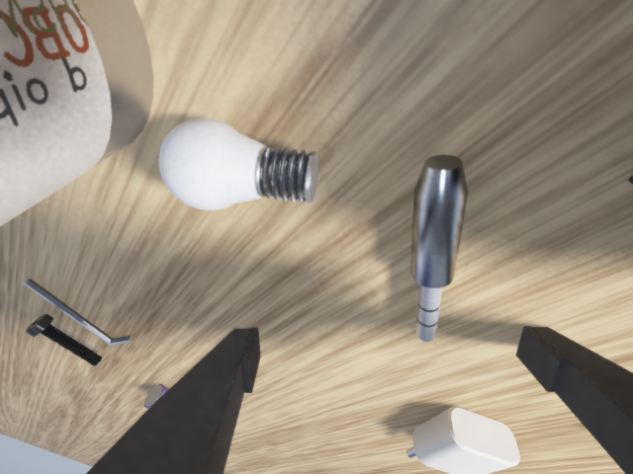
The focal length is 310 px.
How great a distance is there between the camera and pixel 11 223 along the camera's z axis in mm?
118

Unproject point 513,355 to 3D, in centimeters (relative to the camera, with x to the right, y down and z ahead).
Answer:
(7.2, 4.4, 11.3)

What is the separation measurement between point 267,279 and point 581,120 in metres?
0.095

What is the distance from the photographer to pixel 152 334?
0.505 ft

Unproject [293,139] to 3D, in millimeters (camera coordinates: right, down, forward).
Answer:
(-6, -24, 76)

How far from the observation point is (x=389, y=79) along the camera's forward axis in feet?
0.209

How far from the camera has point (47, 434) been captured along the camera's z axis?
36.3 cm

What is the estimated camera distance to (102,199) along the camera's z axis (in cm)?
10.1

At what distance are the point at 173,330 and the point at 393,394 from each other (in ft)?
0.359

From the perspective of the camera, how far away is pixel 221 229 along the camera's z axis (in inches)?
3.92

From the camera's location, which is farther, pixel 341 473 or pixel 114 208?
pixel 341 473

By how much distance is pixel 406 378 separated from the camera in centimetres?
13.7

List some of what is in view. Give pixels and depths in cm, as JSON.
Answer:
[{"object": "hex key", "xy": [75, 314], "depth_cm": 15.2}, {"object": "charger", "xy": [464, 443], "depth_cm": 13.2}, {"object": "bulb", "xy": [231, 167], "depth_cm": 6.4}, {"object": "plug", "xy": [436, 235], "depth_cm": 7.2}, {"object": "bolt", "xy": [62, 339], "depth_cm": 16.2}]

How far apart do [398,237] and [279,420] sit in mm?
166

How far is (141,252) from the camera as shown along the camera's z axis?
0.114 m

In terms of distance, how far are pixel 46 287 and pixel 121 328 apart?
37 millimetres

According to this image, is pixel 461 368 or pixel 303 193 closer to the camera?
pixel 303 193

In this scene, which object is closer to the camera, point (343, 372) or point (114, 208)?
point (114, 208)
